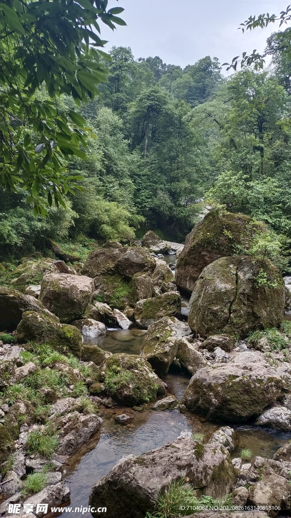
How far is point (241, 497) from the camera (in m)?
3.182
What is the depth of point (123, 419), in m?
5.711
